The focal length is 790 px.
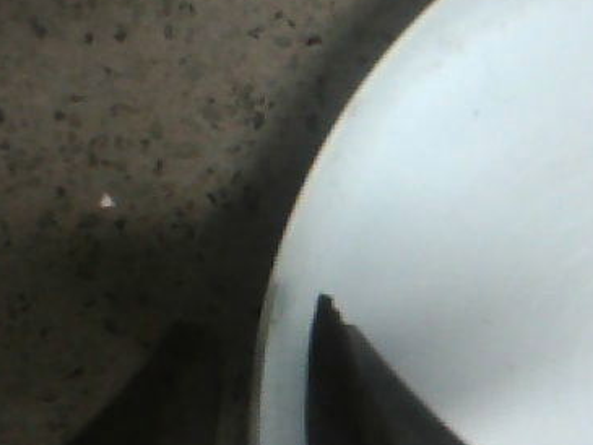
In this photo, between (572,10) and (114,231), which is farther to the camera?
(572,10)

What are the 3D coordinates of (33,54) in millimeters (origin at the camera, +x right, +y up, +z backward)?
(-42, 27, -124)

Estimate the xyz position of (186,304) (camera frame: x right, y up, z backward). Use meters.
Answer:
(-0.019, -0.014, -0.135)

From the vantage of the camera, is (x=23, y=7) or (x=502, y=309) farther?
(x=502, y=309)

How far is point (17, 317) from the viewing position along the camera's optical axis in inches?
4.88

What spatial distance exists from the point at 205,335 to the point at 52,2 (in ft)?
0.190

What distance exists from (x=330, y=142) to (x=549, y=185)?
0.163 feet

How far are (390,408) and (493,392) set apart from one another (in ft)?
0.213

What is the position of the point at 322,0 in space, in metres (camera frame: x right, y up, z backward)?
(0.005, 0.040, -0.143)

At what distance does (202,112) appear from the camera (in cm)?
13.5

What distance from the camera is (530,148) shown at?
15.5 centimetres

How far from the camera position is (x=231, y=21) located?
0.448 feet

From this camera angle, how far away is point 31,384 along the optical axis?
4.92 inches

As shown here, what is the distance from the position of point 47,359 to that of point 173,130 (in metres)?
0.042

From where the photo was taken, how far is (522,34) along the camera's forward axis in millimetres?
150

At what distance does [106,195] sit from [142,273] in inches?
0.56

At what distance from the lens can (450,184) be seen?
148 millimetres

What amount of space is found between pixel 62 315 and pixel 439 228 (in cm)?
6.9

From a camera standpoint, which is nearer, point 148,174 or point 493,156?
point 148,174

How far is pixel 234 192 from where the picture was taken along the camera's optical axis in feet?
0.452

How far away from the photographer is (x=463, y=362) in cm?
15.2
